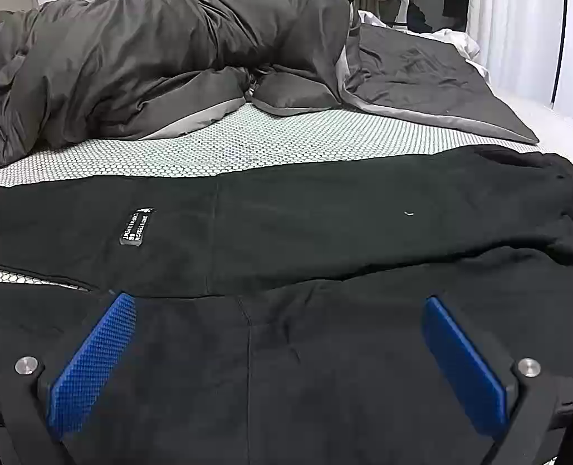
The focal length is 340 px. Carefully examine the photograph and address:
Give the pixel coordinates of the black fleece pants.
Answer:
[287, 289]

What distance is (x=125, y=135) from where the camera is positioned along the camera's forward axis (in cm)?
59.2

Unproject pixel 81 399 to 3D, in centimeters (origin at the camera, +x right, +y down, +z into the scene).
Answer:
(-5.1, 4.4, 6.8)

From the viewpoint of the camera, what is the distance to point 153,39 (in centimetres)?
58.4

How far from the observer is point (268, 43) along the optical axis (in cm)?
72.2

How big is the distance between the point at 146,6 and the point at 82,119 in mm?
279

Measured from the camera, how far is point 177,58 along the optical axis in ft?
2.076

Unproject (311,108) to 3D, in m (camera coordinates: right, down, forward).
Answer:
(0.057, -0.277, 0.732)

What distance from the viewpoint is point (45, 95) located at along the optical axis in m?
0.487

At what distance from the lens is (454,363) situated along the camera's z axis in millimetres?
84

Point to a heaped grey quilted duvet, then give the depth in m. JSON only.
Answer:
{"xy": [153, 66], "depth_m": 0.598}

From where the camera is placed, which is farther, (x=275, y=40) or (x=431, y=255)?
(x=275, y=40)

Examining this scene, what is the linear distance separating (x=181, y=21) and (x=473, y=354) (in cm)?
77.4

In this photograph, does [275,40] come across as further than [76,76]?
Yes

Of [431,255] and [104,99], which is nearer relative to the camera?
[431,255]

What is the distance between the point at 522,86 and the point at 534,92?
0.311 feet

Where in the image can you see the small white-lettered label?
(136, 227)

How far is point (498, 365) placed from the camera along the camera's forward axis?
68 mm

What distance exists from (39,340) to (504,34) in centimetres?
237.5

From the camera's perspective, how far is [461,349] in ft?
0.265
